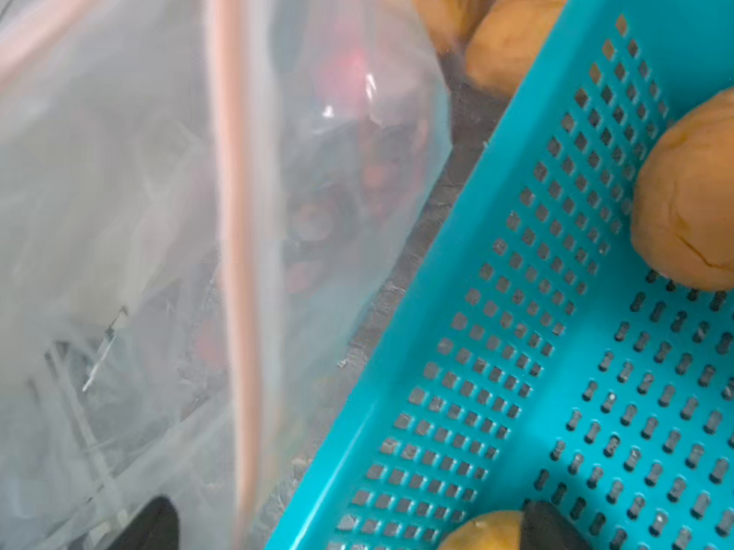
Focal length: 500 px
Does the camera see point (693, 242) from a shorter distance than point (626, 423)?
yes

Compute the norm of the vector from point (626, 423) to point (717, 54).
15.4 centimeters

what is distance of point (430, 506) to the camera
22.6 centimeters

What depth would a depth sensor at the camera report for point (708, 70)?
21.6 centimeters

Depth of point (563, 464) from the viewer?
23.8 centimeters

From where this photo was taken, how far away is point (717, 54)?
20.7 centimeters

